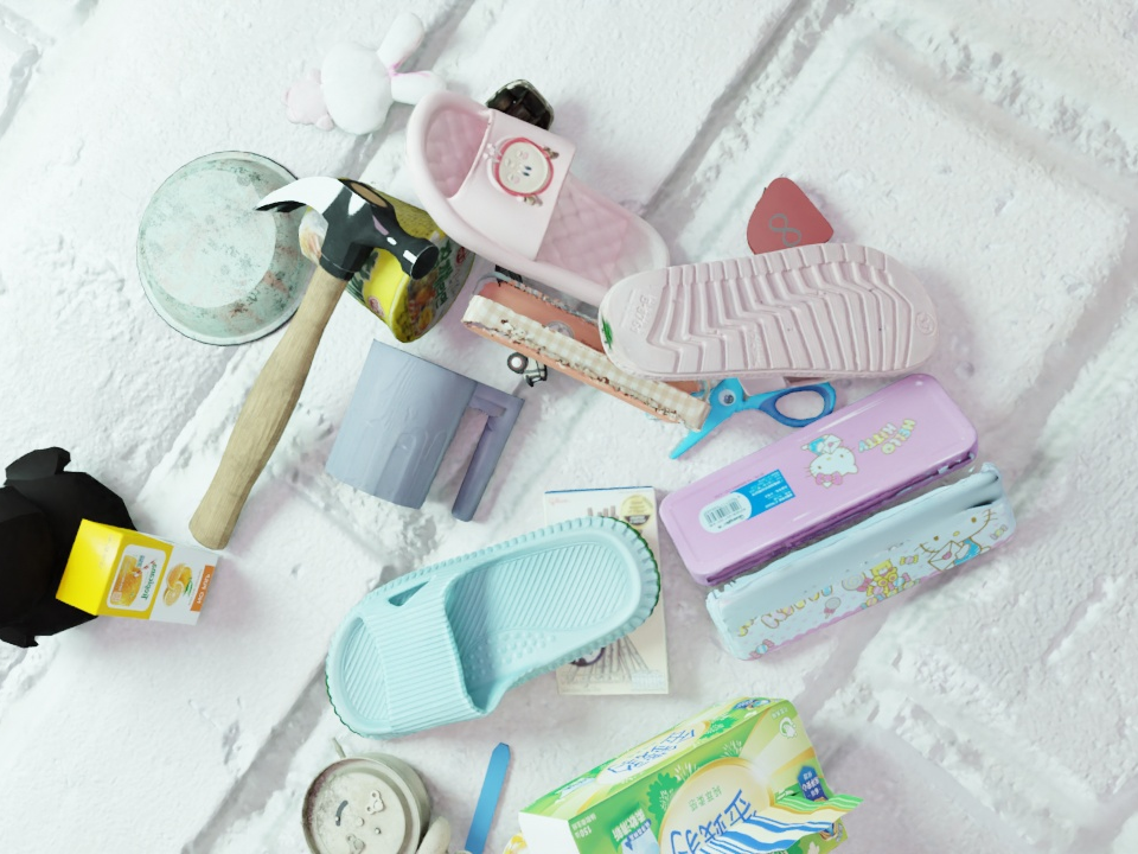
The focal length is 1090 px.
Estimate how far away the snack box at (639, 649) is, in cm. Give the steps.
Opposite edges: (599, 488), (612, 696)
True size ≈ 15.2 cm
Apparent size = √((612 - 599)² + (696 - 488)²) = 208 px
Distance from the camera = focal length × true size / apparent size = 1090 × 15.2 / 208 = 79.7 cm
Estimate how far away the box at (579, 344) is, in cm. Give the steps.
Opposite edges: (473, 295), (709, 412)
True size ≈ 18.4 cm
Apparent size = √((709 - 473)² + (412 - 295)²) = 263 px
Distance from the camera = focal length × true size / apparent size = 1090 × 18.4 / 263 = 76.3 cm
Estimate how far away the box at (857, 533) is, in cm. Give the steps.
Opposite edges: (692, 575), (976, 434)
True size ≈ 22.0 cm
Apparent size = √((976 - 692)² + (575 - 434)²) = 317 px
Distance from the camera = focal length × true size / apparent size = 1090 × 22.0 / 317 = 75.6 cm
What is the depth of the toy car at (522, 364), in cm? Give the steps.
Opposite edges: (498, 265), (532, 387)
True size ≈ 9.4 cm
Apparent size = √((532 - 498)² + (387 - 265)²) = 127 px
Distance from the camera = focal length × true size / apparent size = 1090 × 9.4 / 127 = 80.7 cm
